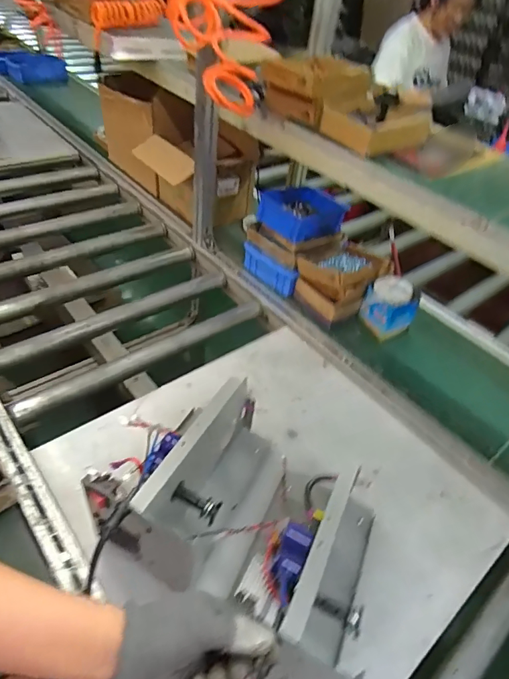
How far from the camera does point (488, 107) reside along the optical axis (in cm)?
180.8

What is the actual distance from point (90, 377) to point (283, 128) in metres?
0.626

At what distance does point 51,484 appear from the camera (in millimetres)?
701

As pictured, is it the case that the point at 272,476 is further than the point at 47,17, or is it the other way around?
the point at 47,17

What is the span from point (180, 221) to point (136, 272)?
0.931 ft

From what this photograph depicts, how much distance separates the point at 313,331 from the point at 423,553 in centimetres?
50.8

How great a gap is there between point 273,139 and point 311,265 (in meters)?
0.280

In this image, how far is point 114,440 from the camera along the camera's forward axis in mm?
763

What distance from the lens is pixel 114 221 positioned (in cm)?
138.0

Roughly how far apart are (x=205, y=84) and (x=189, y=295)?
50.2 centimetres

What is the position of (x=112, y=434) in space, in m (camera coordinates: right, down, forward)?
(-0.246, 0.165, 0.768)

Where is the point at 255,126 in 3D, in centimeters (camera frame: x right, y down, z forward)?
(0.2, -44.3, 92.3)

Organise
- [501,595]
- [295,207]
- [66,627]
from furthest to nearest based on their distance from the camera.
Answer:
[295,207] → [501,595] → [66,627]

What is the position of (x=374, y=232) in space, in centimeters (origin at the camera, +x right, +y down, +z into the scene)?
(52.4, -46.6, 193.3)

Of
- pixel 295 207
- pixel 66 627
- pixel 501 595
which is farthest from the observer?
pixel 295 207

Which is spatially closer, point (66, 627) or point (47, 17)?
point (66, 627)

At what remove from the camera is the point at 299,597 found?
459 millimetres

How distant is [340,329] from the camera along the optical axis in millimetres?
1094

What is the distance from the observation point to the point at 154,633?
0.341 meters

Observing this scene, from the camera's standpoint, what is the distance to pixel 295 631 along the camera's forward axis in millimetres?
440

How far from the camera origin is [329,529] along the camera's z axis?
0.518m

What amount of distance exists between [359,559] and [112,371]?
1.870 ft

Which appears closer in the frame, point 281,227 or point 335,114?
point 335,114
